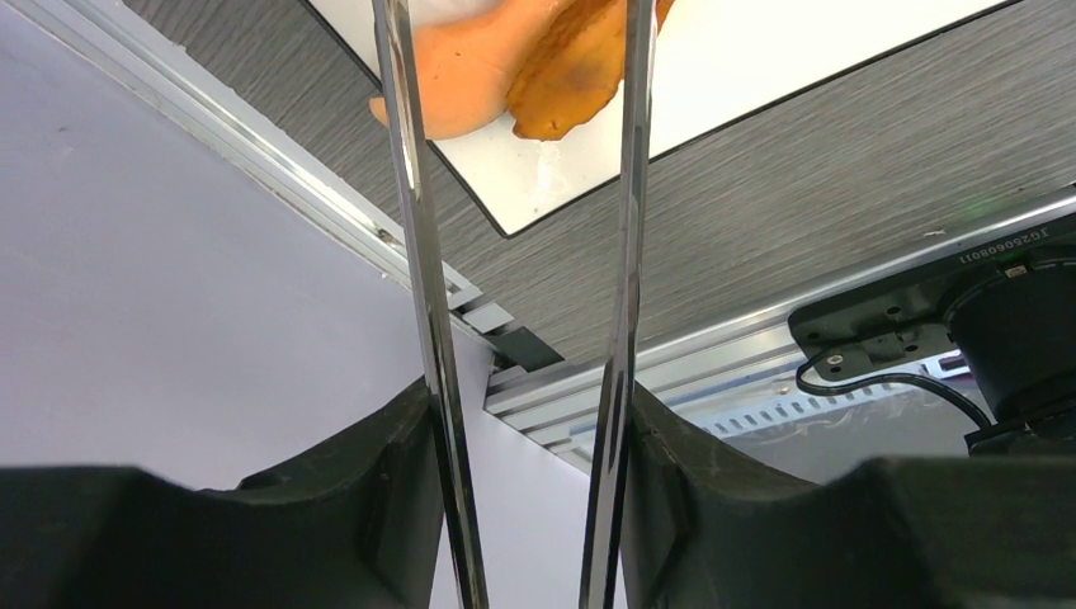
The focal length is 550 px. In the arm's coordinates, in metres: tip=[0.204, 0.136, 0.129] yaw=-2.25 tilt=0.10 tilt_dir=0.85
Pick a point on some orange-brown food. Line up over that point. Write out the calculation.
Orange-brown food: at (570, 76)
Where the gripper would land: (555, 164)
Error right in the picture ≈ 0.005 m
Error up in the picture ≈ 0.040 m
Picture right, in the arm's axes = (cos(yaw), sin(yaw)) = (cos(-2.25), sin(-2.25)) = (-0.628, -0.778)
Picture up, in the arm's axes = (-sin(yaw), cos(yaw)) = (0.778, -0.628)
Move = error right × picture right + error up × picture up = 0.005 × (-0.628, -0.778) + 0.040 × (0.778, -0.628) = (0.028, -0.029) m
Goal = tip + move = (0.204, 0.136) + (0.028, -0.029) = (0.232, 0.107) m
Length of the move = √(0.028² + (-0.029)²) = 0.040 m
Lined up to begin with (within 0.02 m)? 0.040 ≥ 0.02, so no
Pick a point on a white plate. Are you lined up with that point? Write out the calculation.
White plate: at (745, 50)
Where the gripper would land: (555, 164)
Error right in the picture ≈ 0.062 m
Error up in the picture ≈ 0.045 m
Picture right, in the arm's axes = (cos(yaw), sin(yaw)) = (cos(-2.25), sin(-2.25)) = (-0.628, -0.778)
Picture up, in the arm's axes = (-sin(yaw), cos(yaw)) = (0.778, -0.628)
Move = error right × picture right + error up × picture up = 0.062 × (-0.628, -0.778) + 0.045 × (0.778, -0.628) = (-0.004, -0.076) m
Goal = tip + move = (0.204, 0.136) + (-0.004, -0.076) = (0.200, 0.060) m
Length of the move = √((-0.004)² + (-0.076)²) = 0.076 m
Lined up (within 0.02 m)? 0.076 ≥ 0.02, so no
